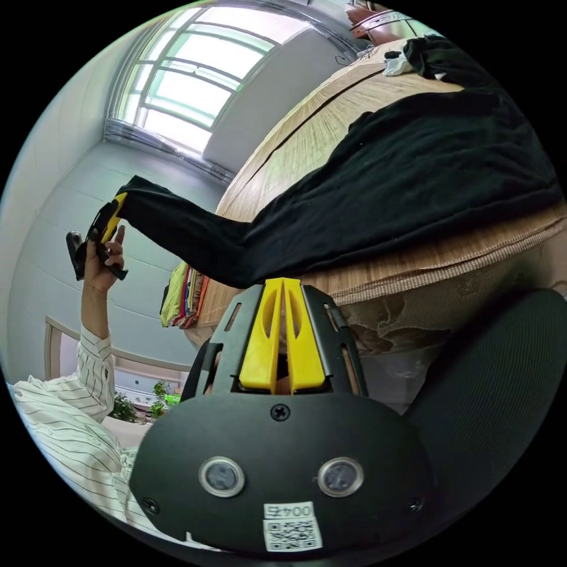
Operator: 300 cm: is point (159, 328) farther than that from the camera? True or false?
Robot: false
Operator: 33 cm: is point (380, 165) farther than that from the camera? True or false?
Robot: false
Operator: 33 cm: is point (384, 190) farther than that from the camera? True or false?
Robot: false
